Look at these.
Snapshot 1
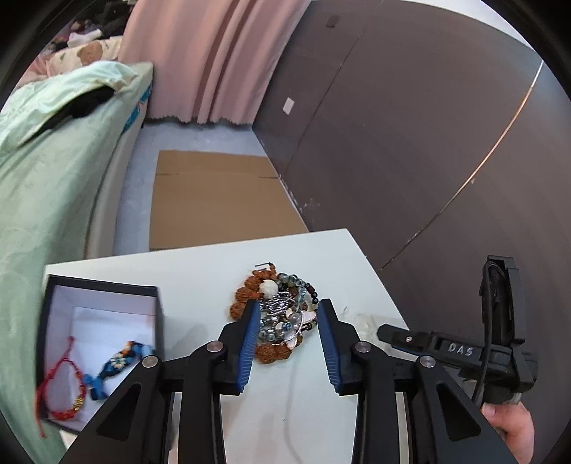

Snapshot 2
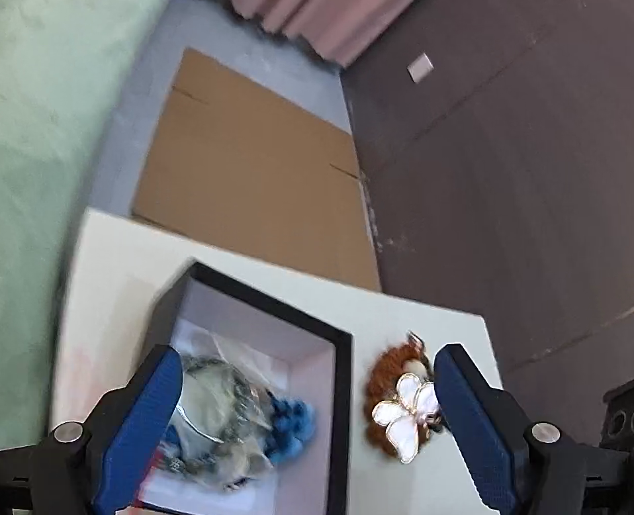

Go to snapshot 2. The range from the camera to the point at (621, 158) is 25.7 inches.
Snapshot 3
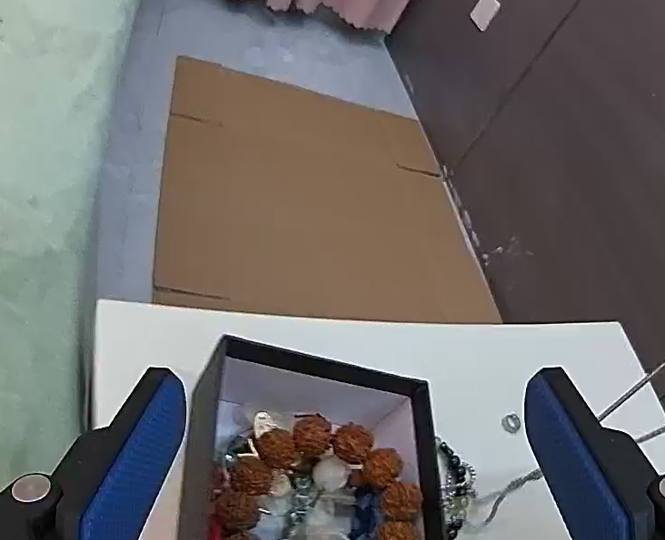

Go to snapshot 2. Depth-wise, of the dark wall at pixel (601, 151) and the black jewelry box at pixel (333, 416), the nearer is the black jewelry box.
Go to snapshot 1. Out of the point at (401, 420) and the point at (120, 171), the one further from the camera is the point at (120, 171).
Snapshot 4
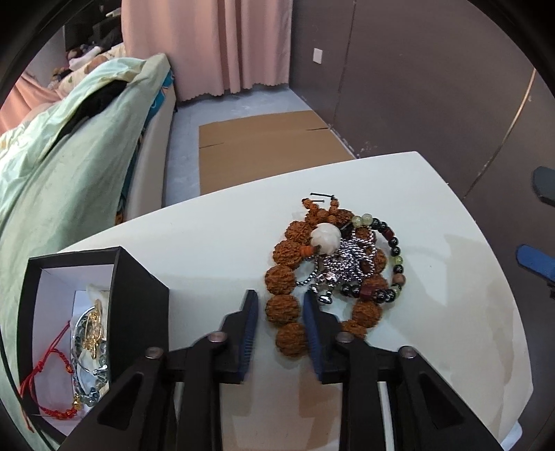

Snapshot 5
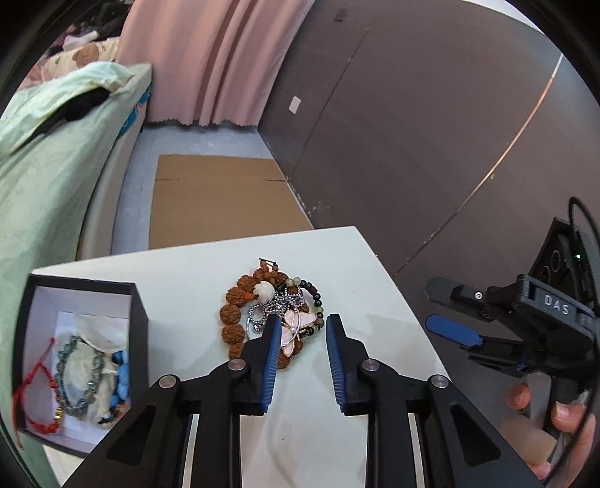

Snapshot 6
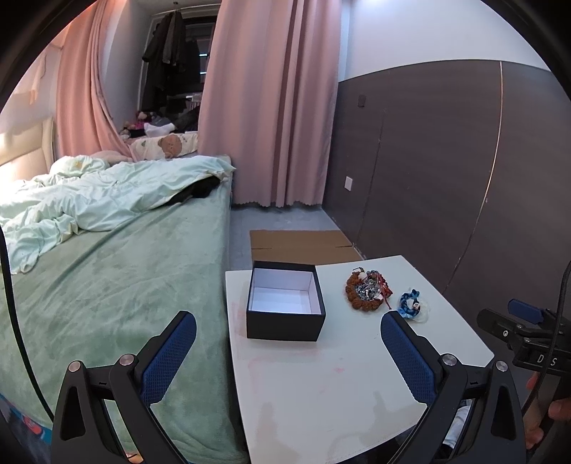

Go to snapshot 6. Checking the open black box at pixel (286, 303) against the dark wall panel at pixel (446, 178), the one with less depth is the open black box.
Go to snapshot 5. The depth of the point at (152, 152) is 37.0 inches.
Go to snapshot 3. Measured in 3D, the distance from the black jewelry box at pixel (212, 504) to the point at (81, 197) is 8.8 inches.
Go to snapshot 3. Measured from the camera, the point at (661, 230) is 31.1 inches away.
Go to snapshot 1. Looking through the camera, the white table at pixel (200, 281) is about 8.4 inches away.
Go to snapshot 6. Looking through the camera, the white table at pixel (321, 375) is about 9.9 inches away.
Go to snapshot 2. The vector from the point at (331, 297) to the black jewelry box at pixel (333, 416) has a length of 5.1 inches.
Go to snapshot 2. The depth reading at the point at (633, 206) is 24.2 inches.
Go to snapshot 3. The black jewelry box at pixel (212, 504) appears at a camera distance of 7.4 inches.
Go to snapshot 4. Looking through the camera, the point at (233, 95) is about 48.2 inches away.
